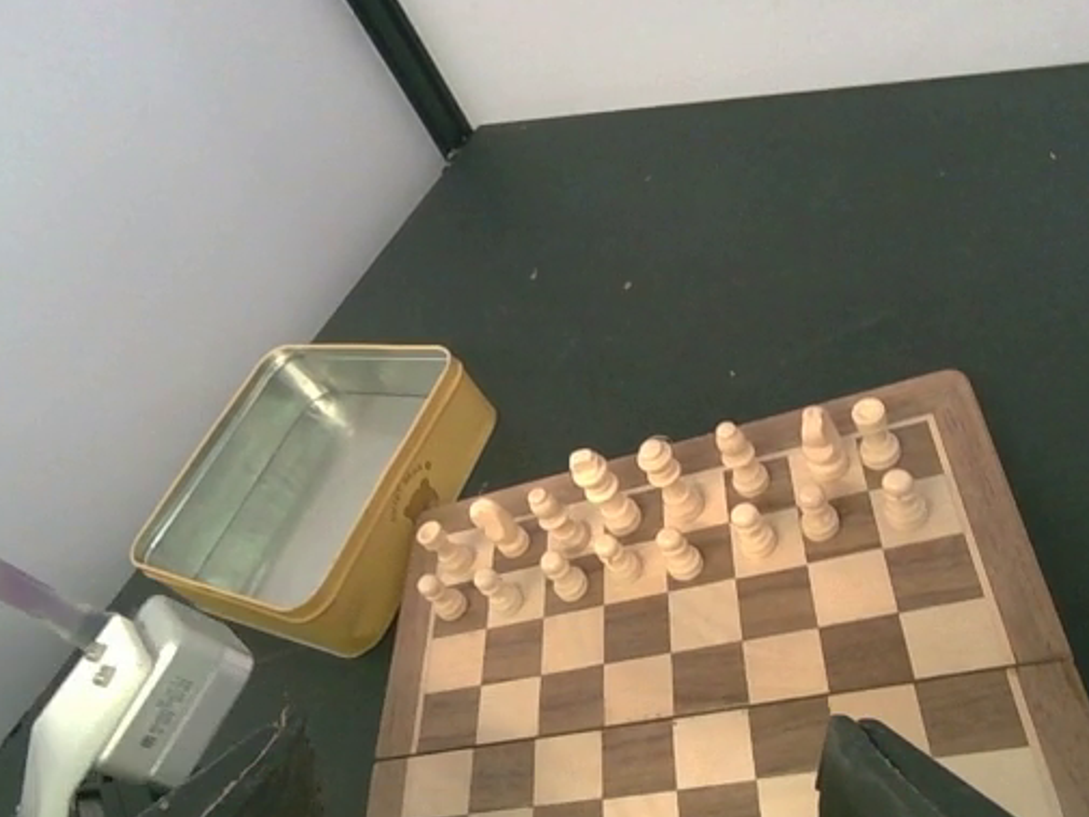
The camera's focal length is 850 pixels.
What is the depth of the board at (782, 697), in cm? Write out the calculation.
Actual size ~ 28.8 cm
Opposite edges: (370, 785), (1064, 637)
Size in the image = sqrt((1064 - 370)**2 + (785 - 637)**2) = 710 px
Distance from the camera = focal length * actual size / size in the image = 850 * 28.8 / 710 = 34.5 cm
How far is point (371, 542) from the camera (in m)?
0.455
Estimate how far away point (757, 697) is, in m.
0.328
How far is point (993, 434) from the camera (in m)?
0.376
